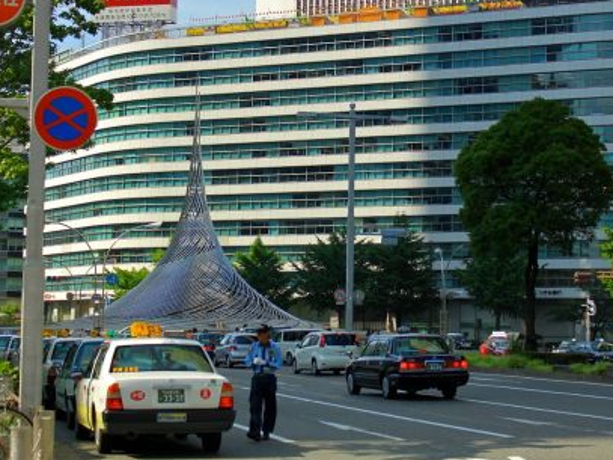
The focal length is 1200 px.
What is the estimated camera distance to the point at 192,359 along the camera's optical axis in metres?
16.2

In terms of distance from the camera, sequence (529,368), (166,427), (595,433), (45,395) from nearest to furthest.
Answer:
1. (166,427)
2. (595,433)
3. (45,395)
4. (529,368)

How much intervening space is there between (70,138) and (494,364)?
34.2 meters

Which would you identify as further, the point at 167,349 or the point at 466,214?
the point at 466,214

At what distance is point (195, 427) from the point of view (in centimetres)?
1526

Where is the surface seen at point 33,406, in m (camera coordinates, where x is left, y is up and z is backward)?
(2.65, -1.71, -11.62)

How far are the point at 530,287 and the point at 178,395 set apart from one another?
2900cm

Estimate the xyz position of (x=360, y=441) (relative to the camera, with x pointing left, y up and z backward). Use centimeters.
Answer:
(-79, -307, -1755)

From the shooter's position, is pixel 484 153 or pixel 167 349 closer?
pixel 167 349

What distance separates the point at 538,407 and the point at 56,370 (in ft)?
31.8

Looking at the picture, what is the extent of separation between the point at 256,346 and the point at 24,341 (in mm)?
6690

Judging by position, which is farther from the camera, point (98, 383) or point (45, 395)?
point (45, 395)

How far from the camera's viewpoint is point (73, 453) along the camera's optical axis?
15753 mm

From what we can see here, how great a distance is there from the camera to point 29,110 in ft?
40.9

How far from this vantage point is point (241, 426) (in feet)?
67.1

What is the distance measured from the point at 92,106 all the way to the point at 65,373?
9693 mm

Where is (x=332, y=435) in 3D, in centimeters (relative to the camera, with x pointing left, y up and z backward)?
(-39, -316, -1857)

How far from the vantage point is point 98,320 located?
2631 inches

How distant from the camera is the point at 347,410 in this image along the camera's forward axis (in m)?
23.9

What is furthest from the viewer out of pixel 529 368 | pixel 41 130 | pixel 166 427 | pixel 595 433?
pixel 529 368

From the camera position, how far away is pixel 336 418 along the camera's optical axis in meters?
22.0

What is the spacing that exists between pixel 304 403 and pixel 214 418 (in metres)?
11.0

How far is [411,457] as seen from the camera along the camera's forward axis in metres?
15.2
